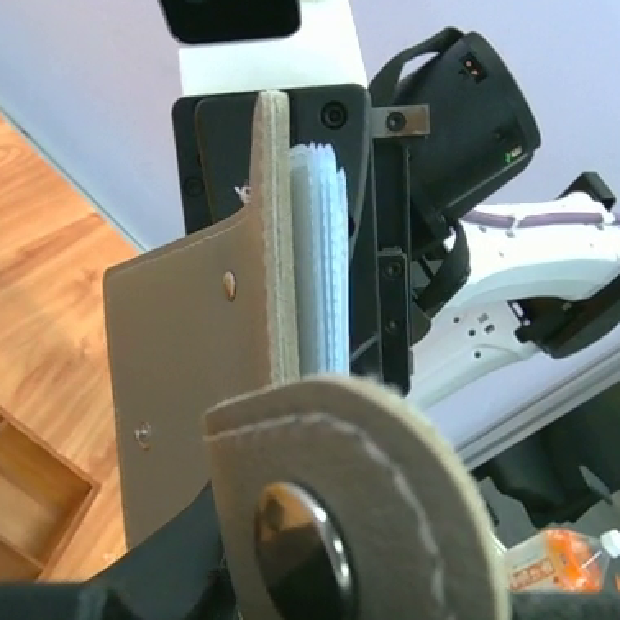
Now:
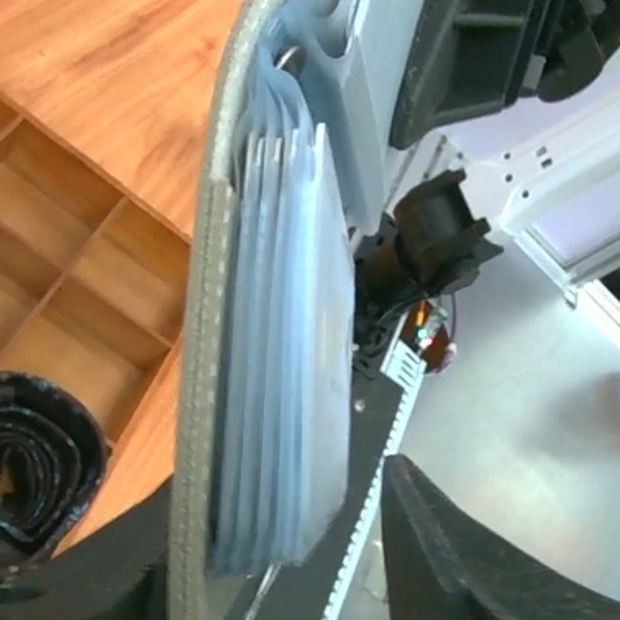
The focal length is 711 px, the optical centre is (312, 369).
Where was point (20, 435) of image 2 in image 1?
out of view
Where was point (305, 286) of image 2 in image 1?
moved
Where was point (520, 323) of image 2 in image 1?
hidden
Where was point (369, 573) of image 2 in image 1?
out of view
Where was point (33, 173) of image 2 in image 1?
out of view
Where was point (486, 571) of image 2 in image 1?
on the gripper
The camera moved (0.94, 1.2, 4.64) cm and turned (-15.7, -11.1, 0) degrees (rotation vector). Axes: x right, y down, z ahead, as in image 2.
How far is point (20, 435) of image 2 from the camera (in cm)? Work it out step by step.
Match in image 1: out of view, so can't triangulate
Depth ≈ 39.6 cm
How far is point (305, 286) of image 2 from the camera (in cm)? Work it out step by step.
Match in image 1: it moved, so can't triangulate
Depth ≈ 8.4 cm
